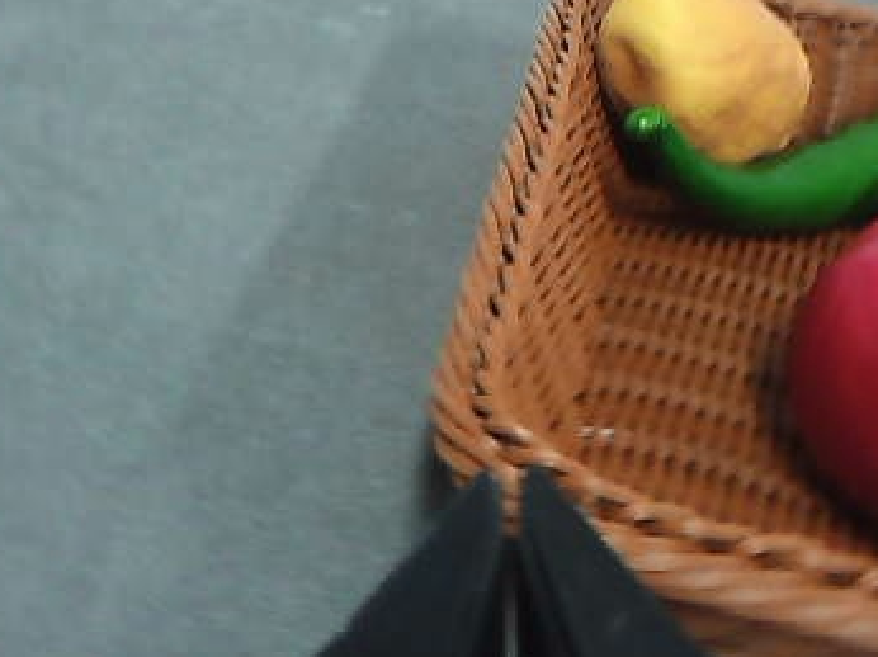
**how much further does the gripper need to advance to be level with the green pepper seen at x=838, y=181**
Around 0.259 meters to go.

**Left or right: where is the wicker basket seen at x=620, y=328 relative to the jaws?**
For the wicker basket seen at x=620, y=328, it's right.

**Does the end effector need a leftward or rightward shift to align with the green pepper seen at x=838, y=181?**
Looks like right.

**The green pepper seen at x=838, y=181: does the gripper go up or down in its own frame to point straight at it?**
Move down.

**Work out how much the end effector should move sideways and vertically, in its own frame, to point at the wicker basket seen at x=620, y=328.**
Shift 0.030 meters right and 0.073 meters down.

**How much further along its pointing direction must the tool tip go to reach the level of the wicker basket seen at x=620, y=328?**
0.196 meters in the pointing direction.

